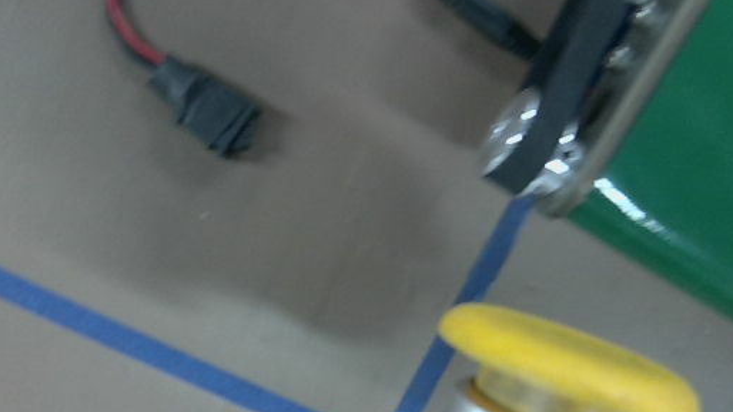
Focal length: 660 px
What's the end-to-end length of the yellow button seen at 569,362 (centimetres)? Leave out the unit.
5.0
